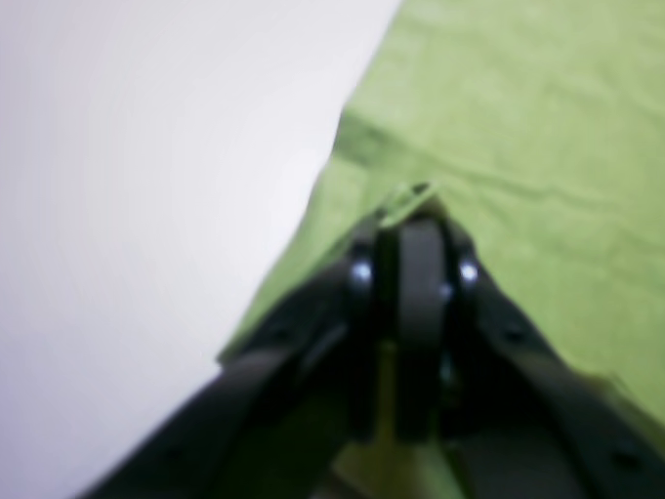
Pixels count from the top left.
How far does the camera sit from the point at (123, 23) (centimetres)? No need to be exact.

27 centimetres.

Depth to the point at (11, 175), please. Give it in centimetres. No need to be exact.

23 centimetres.

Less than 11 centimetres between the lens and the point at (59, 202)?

No.

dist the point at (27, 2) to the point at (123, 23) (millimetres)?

53 millimetres.

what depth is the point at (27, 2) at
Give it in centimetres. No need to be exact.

29 centimetres.

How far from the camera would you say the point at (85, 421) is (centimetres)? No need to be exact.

18 centimetres.

